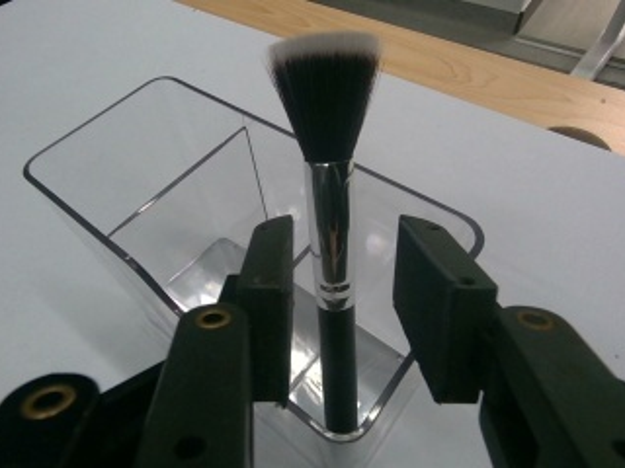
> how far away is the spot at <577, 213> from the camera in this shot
Roughly 9.0 in from the viewpoint.
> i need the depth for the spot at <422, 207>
4.3 in from the camera.
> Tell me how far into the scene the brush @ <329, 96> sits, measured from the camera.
It's about 3.4 in away.
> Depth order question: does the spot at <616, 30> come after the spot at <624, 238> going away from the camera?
Yes.
